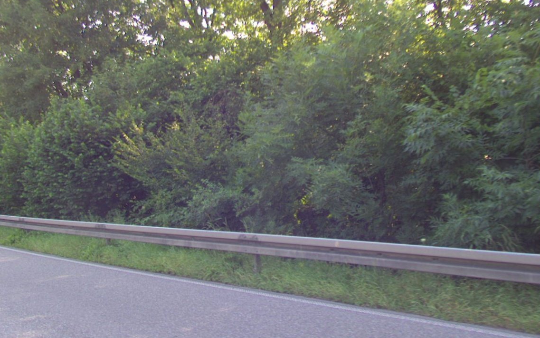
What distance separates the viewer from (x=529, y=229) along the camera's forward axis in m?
6.52

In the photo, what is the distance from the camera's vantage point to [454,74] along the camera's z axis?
28.8 feet

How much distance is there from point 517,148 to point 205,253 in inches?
209

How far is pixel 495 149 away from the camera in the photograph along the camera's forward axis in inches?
293

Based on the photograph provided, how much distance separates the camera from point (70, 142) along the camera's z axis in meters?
14.2

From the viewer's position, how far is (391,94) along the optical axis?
324 inches

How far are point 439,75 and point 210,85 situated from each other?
10.8m

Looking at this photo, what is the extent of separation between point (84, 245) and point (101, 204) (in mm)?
4774

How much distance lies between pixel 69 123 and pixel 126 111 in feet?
6.57

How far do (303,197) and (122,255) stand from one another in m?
4.00

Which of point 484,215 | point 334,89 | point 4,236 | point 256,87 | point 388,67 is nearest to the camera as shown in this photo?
point 484,215

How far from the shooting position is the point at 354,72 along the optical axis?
8974mm

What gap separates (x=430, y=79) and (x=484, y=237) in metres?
3.57

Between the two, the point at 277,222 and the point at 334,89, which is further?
the point at 277,222

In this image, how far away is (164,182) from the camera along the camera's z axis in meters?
12.8

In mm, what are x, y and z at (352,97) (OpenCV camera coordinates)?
(1495, -1290, 9081)

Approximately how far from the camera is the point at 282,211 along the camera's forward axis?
10.2 m

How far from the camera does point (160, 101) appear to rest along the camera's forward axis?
61.9 feet

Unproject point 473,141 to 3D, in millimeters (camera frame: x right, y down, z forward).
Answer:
(2817, -371, 7043)

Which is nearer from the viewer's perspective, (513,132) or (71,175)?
(513,132)

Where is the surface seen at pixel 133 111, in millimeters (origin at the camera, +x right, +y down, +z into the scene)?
(-4572, -1851, 15468)

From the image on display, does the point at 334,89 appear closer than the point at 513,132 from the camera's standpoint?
No

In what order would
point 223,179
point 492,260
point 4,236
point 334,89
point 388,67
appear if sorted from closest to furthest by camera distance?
point 492,260, point 388,67, point 334,89, point 223,179, point 4,236
